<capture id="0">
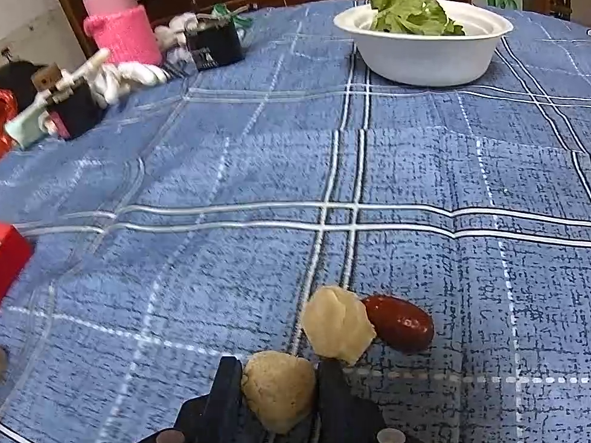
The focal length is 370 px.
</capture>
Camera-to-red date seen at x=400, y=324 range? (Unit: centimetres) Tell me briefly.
Approximately 12.3 cm.
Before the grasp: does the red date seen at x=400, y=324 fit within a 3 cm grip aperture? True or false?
True.
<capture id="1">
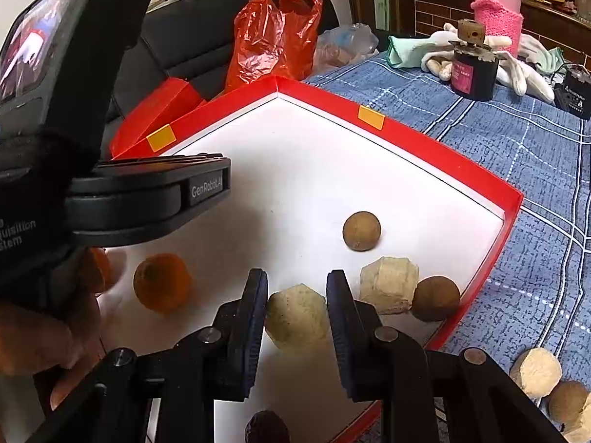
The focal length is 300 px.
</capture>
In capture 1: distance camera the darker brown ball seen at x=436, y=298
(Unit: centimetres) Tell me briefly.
The depth is 12.7 cm.
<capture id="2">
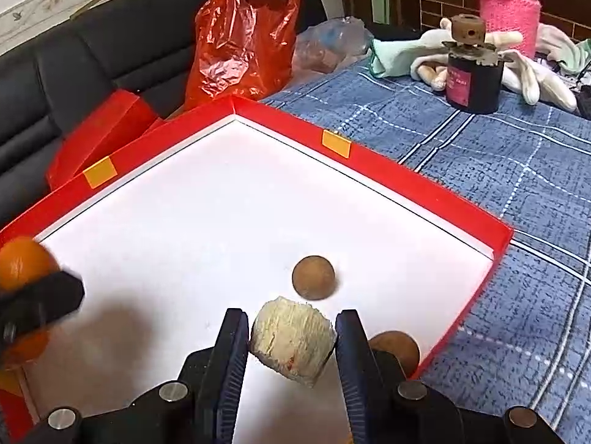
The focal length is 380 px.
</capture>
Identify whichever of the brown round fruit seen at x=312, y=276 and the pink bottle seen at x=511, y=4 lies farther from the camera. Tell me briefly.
The pink bottle sits farther back.
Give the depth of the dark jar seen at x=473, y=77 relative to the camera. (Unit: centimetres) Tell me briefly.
Approximately 30.2 cm.
